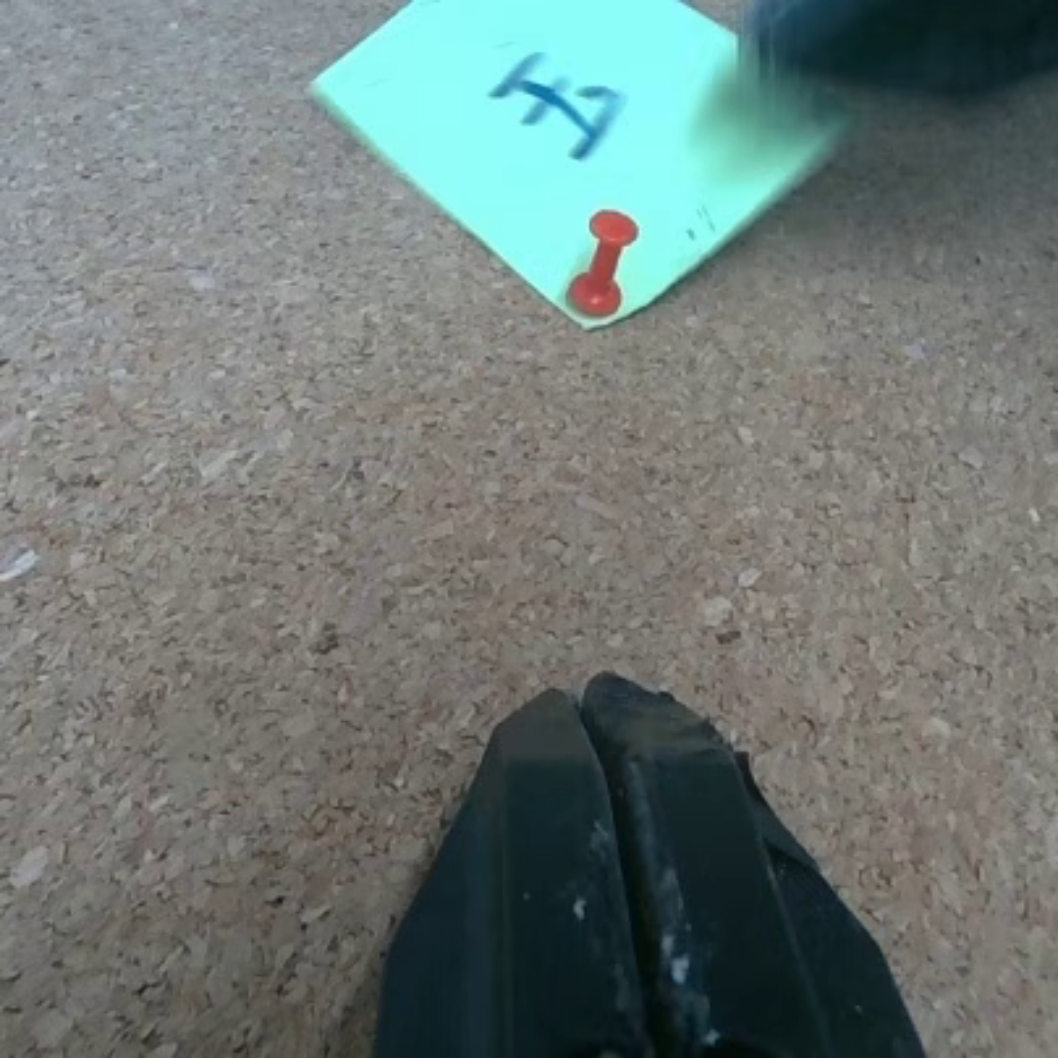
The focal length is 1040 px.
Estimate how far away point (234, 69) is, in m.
0.18
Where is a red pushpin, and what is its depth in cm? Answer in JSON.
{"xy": [601, 260], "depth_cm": 14.3}
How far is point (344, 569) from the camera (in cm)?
11.6
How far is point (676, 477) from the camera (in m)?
0.13
